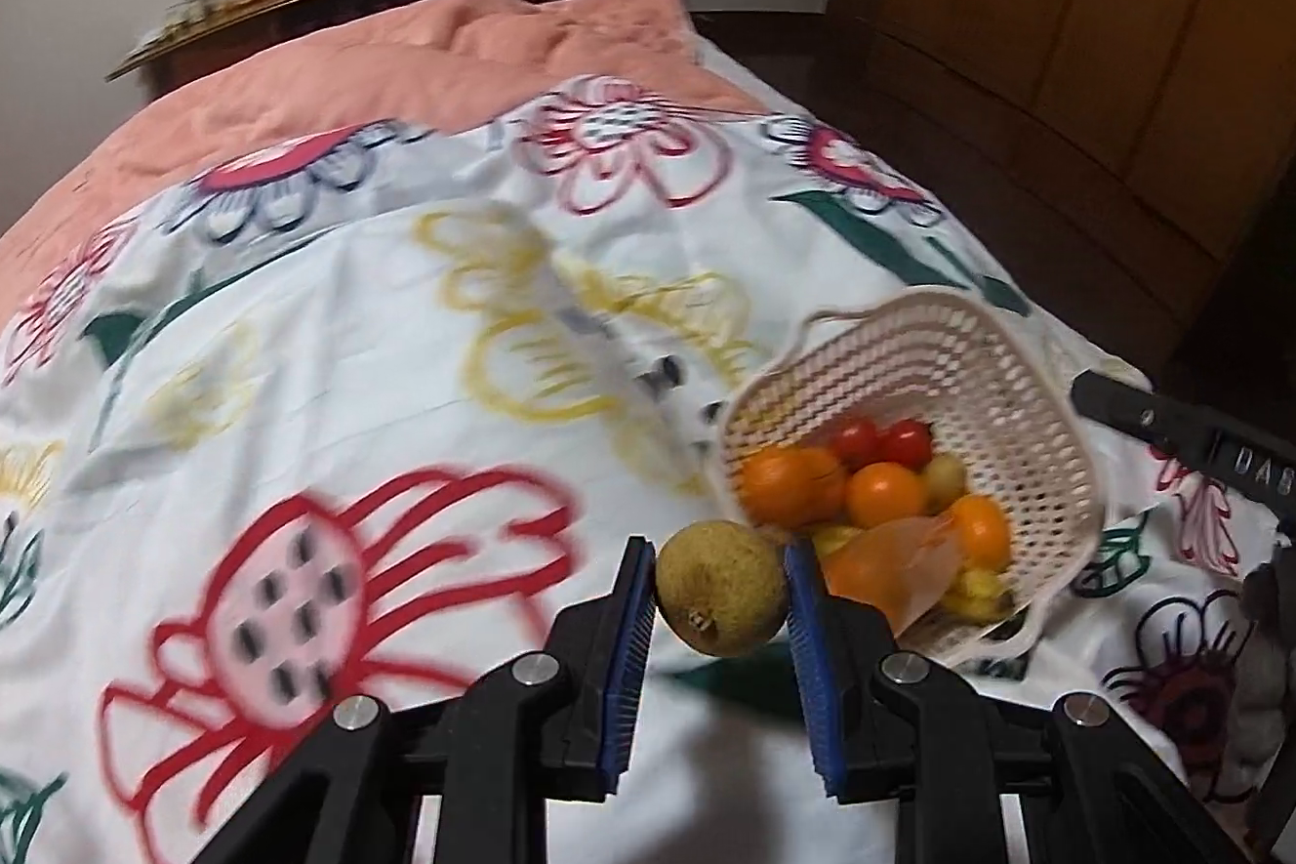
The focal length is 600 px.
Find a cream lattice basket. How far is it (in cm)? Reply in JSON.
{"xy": [1006, 392], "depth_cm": 29.4}
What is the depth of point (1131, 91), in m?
1.18
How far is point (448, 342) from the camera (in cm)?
21.8
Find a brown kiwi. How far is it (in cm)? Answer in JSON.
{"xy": [723, 588], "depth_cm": 10.6}
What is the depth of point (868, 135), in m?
2.24
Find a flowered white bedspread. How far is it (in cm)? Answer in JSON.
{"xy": [333, 373], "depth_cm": 20.5}
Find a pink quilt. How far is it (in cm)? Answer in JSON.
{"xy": [411, 61], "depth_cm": 56.1}
